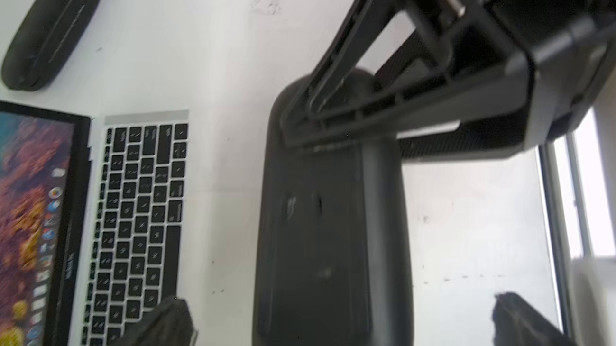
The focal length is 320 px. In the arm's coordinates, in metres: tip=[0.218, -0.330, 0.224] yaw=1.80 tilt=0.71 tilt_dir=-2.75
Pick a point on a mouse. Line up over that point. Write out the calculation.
Mouse: pixel (331, 241)
Going straight down, the gripper lands at: (344, 307)
Error right in the picture ~ -0.004 m
Error up in the picture ~ 0.017 m
Picture right, in the arm's axes = (cos(yaw), sin(yaw)) = (cos(1.80), sin(1.80)) = (-0.227, 0.974)
Picture up, in the arm's axes = (-sin(yaw), cos(yaw)) = (-0.974, -0.227)
Move = error right * picture right + error up * picture up = -0.004 * (-0.227, 0.974) + 0.017 * (-0.974, -0.227) = (-0.016, -0.008) m
Goal = tip + move = (0.218, -0.330) + (-0.016, -0.008) = (0.202, -0.338) m
Distance to move = sqrt((-0.016)**2 + (-0.008)**2) = 0.018 m
Lined up before the move (within 0.02 m)? 0.018 < 0.02, so yes
